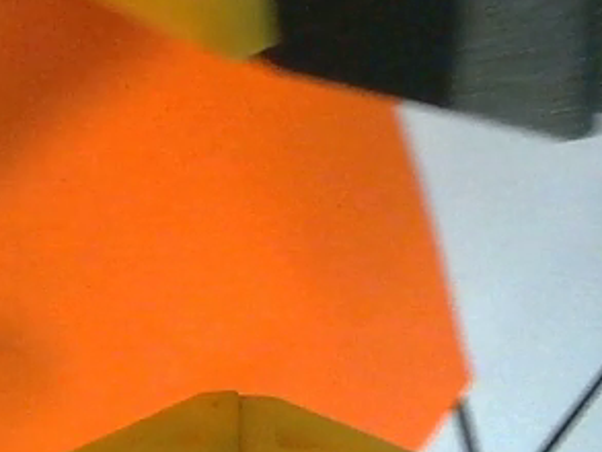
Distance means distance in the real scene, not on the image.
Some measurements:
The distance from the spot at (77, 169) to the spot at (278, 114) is 4 centimeters.
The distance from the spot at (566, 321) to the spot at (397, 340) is 7 centimeters.
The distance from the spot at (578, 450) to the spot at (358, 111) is 12 centimeters.
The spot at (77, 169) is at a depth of 11 centimeters.
